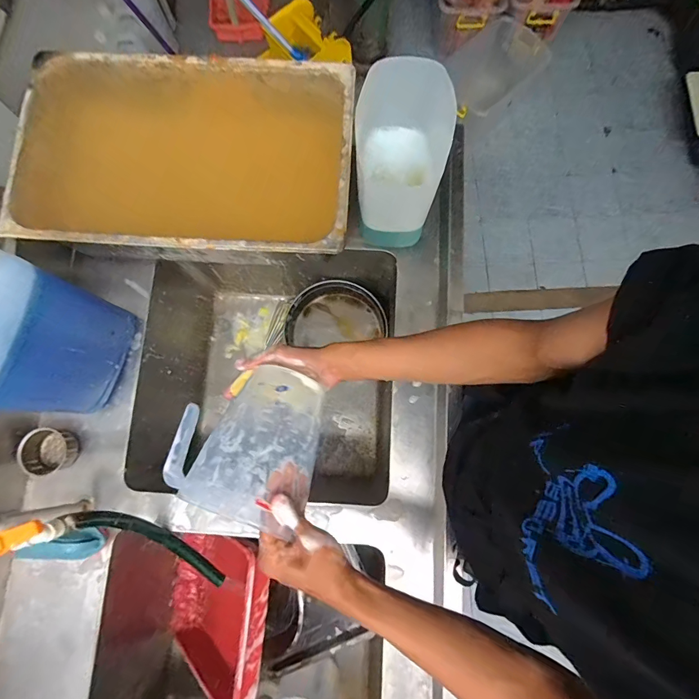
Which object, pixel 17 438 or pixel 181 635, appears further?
pixel 181 635

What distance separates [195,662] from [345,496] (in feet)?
1.456

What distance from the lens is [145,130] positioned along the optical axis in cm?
64.6

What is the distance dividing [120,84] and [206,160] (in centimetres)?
16.1

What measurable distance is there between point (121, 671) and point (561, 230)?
1839 millimetres

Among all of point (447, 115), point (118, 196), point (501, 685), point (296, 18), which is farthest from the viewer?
point (296, 18)

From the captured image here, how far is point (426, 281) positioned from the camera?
676 mm

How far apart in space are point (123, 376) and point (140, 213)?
0.303 metres

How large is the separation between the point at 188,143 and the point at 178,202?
4.17 inches

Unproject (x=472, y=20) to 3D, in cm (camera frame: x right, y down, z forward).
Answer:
(48.0, -128.5, 147.3)

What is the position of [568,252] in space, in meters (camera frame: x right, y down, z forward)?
(0.859, -0.381, 1.481)

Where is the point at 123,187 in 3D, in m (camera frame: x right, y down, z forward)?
(-0.405, -0.291, 0.676)

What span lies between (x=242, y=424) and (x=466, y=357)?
0.891 feet

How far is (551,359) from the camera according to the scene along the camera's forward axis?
36.5 centimetres

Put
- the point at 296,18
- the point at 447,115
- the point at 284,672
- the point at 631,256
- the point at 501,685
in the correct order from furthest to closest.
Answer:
1. the point at 631,256
2. the point at 296,18
3. the point at 284,672
4. the point at 447,115
5. the point at 501,685

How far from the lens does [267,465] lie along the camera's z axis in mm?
409

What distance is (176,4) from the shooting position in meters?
1.985

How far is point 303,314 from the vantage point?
0.933 m

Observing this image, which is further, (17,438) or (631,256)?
(631,256)

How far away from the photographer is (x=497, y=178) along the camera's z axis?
1.569 metres

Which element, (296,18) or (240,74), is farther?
(296,18)

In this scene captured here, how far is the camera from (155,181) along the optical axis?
687 millimetres

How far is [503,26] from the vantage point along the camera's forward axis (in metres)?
1.470
